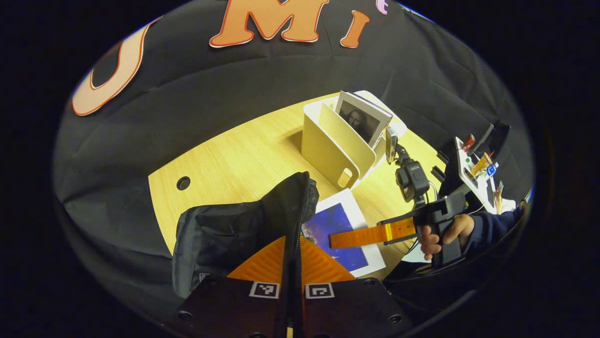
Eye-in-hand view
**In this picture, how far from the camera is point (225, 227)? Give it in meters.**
about 0.337 m

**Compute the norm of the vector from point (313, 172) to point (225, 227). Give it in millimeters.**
about 331 mm

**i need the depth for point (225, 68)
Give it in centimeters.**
about 35.3 cm

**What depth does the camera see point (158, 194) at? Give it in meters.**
about 0.408 m

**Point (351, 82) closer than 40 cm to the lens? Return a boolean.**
false

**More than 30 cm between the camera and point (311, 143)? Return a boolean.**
true

